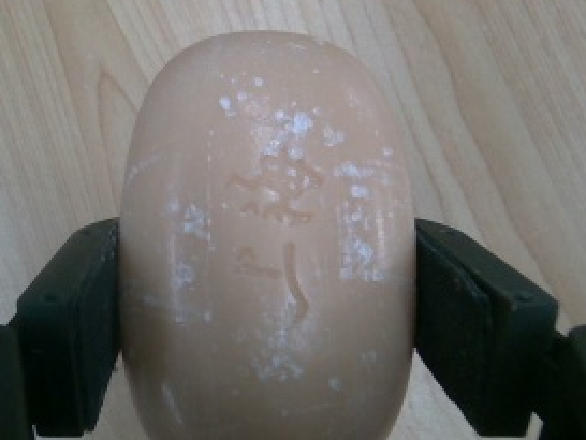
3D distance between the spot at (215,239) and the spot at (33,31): 13 centimetres
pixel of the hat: No hat visible
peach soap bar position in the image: (267,260)
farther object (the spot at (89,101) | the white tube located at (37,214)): Not in the image
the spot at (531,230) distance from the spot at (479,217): 2 centimetres
